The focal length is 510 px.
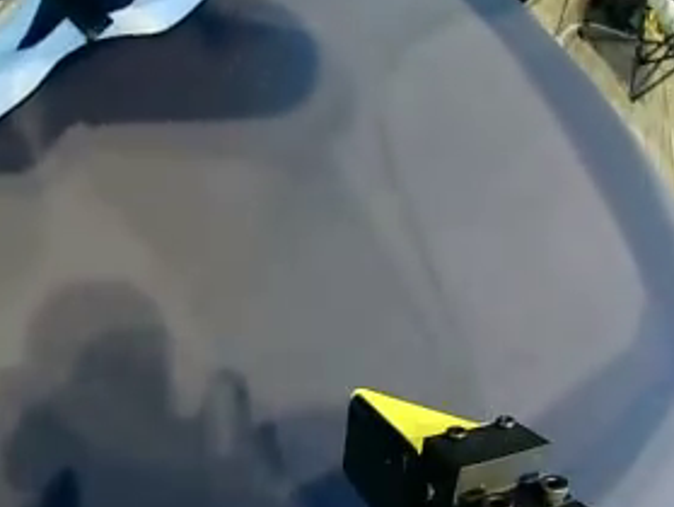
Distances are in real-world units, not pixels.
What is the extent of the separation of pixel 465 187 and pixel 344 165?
0.09 metres

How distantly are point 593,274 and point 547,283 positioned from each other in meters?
0.06

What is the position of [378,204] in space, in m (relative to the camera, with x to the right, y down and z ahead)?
(0.025, -0.029, 0.310)

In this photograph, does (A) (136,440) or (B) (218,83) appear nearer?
(A) (136,440)

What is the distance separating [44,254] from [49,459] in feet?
0.35

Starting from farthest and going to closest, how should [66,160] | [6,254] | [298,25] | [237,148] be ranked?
[298,25] > [237,148] > [66,160] > [6,254]

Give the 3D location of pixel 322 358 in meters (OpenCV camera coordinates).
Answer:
(-0.006, 0.057, 0.275)

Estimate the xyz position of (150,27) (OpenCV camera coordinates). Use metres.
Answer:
(-0.107, -0.138, 0.272)

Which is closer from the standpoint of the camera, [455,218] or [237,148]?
[237,148]

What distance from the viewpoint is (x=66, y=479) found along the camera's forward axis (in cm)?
21.0

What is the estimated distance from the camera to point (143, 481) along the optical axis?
0.738 feet

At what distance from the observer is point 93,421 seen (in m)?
0.22

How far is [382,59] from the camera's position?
1.122ft

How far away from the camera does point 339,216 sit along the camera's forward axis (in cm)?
29.8

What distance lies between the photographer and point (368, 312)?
291mm

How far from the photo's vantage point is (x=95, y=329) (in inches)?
9.13

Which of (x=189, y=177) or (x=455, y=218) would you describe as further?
(x=455, y=218)

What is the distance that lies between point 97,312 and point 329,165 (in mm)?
158

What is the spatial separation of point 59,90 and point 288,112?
5.47 inches

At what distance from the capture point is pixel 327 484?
261mm

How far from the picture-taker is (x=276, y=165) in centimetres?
29.0

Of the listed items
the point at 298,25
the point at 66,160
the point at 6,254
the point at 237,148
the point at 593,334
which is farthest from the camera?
the point at 593,334

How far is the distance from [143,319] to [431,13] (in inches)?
12.42
